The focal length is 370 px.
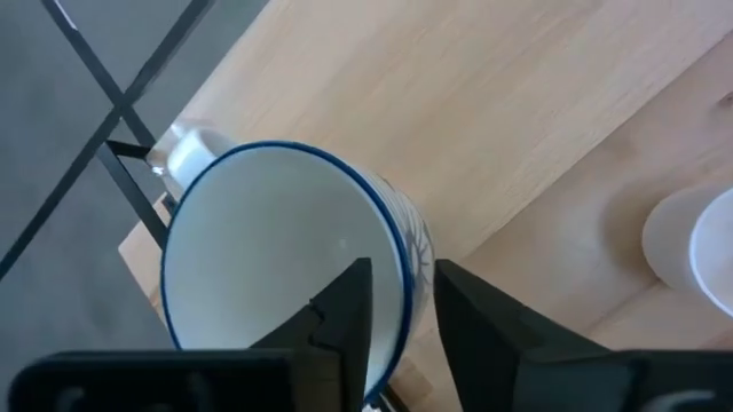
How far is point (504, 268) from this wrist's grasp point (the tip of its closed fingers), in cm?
24.3

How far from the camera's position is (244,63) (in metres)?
0.24

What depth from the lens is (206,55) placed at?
145.2 centimetres

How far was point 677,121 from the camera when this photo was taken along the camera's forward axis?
28.5cm

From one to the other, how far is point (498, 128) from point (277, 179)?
0.403 feet

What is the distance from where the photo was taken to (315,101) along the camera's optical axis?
8.66 inches

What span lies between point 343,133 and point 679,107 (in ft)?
0.88

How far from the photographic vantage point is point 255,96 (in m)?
0.23

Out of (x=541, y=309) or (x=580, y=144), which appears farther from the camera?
(x=541, y=309)

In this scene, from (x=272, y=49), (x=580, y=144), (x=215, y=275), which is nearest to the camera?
(x=215, y=275)

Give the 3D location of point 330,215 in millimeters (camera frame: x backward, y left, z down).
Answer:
(-121, 13, 2)

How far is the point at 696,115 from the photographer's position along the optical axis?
28.1cm

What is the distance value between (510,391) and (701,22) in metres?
0.20

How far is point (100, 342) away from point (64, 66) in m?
1.29

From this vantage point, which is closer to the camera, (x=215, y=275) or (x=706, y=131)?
(x=215, y=275)

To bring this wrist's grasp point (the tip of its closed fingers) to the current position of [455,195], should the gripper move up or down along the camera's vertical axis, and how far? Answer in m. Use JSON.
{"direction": "up", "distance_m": 0.027}

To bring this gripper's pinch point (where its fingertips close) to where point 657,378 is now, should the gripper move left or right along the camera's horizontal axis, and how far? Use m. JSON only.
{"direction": "right", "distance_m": 0.018}

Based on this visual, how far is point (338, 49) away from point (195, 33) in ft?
5.10

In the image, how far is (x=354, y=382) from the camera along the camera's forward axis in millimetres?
72

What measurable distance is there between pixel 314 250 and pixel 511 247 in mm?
241

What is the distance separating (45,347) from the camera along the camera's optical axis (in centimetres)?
177.5

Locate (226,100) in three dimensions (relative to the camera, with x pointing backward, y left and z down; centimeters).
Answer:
(-24.0, 9.3, -7.1)

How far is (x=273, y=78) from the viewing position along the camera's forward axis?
229mm

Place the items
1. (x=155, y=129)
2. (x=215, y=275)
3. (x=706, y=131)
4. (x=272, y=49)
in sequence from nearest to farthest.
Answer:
(x=215, y=275) → (x=272, y=49) → (x=706, y=131) → (x=155, y=129)

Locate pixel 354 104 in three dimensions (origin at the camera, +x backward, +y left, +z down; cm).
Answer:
(-21.2, 0.9, -6.0)

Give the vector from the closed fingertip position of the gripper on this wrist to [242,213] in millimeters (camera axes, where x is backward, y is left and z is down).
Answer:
(-12, 52, -18)

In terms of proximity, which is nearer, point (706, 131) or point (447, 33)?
point (447, 33)
